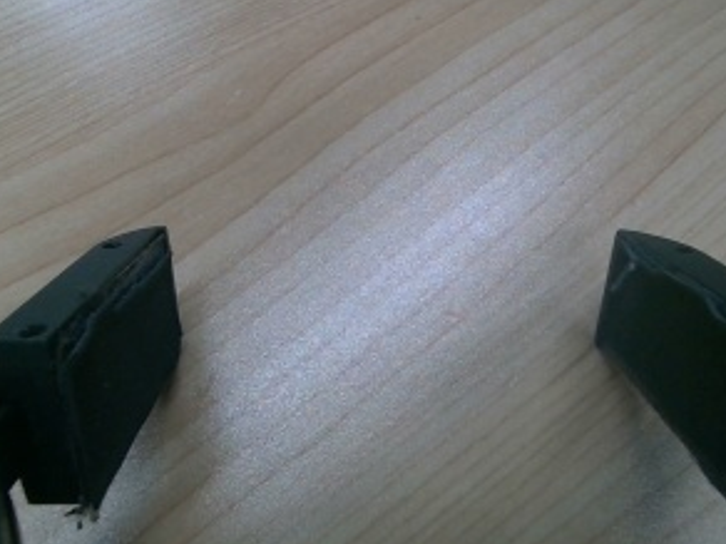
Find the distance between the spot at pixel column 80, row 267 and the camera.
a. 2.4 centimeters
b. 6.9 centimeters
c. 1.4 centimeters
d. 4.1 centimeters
b.
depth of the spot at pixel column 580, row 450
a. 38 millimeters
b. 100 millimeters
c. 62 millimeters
b.
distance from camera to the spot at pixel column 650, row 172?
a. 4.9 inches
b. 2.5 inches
a.
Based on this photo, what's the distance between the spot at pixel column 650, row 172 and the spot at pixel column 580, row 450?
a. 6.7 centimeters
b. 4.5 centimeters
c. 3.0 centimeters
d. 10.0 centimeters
a.
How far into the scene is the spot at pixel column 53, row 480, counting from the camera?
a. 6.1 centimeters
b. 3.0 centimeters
a.
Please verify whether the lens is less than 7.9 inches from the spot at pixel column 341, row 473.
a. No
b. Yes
b.
